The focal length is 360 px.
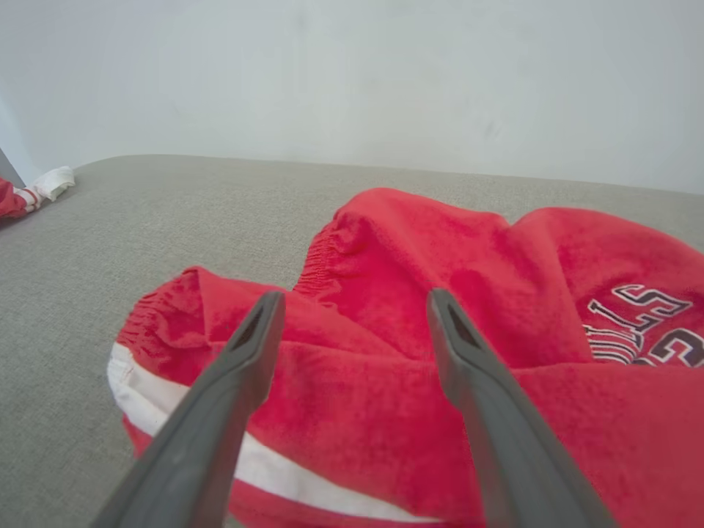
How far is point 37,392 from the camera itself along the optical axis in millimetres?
199

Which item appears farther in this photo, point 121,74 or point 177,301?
point 121,74

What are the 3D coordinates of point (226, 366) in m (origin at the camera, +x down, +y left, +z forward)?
(0.022, 0.027, 0.079)

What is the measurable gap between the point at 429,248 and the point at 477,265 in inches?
1.09

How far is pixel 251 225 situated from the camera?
29.1cm

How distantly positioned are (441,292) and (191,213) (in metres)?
0.279

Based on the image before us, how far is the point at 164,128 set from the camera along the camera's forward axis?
0.709 metres

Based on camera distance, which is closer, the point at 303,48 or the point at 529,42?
the point at 529,42

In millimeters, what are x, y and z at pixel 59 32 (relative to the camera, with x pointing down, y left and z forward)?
(-437, 552, 666)

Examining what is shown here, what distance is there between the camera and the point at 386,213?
204 mm

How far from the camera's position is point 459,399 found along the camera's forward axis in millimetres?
80

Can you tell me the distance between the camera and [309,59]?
516mm

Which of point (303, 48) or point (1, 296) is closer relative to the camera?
point (1, 296)

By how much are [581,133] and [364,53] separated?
0.979 ft

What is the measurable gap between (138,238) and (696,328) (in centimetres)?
34.8

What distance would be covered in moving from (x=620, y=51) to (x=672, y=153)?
0.136 m

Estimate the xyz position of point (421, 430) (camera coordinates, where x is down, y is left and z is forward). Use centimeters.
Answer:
(5.3, -2.2, 11.3)

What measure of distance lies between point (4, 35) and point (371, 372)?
1.086 m

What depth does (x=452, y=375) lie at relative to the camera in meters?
0.082

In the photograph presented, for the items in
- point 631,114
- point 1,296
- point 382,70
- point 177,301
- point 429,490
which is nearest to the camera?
point 429,490

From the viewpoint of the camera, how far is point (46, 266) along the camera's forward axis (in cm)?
28.6

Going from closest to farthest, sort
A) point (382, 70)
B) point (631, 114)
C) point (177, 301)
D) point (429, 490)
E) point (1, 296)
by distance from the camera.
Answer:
point (429, 490) < point (177, 301) < point (1, 296) < point (631, 114) < point (382, 70)

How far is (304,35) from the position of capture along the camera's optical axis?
499 mm
